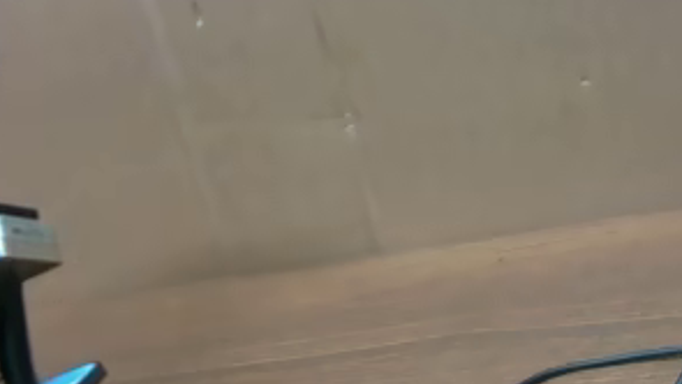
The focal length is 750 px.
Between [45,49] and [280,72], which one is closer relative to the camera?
[280,72]

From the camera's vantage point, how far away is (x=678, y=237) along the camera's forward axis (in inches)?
21.00

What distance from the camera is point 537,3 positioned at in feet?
1.848

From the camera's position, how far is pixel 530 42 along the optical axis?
573mm

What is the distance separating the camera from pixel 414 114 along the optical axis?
615 mm

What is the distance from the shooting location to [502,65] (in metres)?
0.585

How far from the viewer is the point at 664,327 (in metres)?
0.431

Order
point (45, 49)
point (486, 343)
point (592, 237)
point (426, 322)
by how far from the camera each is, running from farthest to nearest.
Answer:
point (45, 49) > point (592, 237) > point (426, 322) > point (486, 343)

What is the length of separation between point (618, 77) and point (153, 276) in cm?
45.4

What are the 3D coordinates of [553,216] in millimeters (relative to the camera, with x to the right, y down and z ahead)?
(177, 20, 611)

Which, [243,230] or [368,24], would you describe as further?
[243,230]

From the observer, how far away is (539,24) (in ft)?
1.862

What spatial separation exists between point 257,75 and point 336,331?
0.227 m

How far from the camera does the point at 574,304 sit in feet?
1.599

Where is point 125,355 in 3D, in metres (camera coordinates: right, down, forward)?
(-0.171, 0.132, 0.610)

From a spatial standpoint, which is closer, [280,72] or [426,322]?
[426,322]

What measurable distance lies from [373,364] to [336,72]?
0.814 feet

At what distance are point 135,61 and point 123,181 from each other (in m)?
0.111

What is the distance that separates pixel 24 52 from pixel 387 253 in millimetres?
356

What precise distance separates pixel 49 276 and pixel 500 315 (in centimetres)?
47.2

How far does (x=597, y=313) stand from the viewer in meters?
0.467

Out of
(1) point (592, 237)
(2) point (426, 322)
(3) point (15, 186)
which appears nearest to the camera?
(2) point (426, 322)

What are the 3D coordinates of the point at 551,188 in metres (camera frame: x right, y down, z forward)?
(0.173, -0.003, 0.604)
